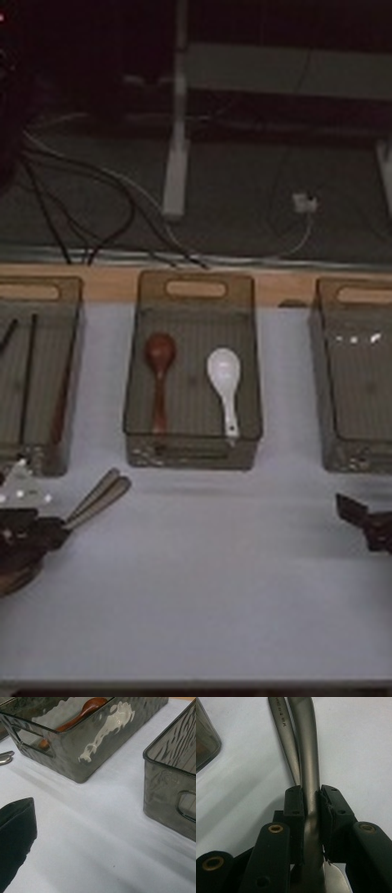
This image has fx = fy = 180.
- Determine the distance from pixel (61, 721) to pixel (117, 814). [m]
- about 0.243 meters
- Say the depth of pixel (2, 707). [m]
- about 0.261 meters
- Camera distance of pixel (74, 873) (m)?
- about 0.163 meters
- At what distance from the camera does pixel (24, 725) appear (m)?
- about 0.219 meters
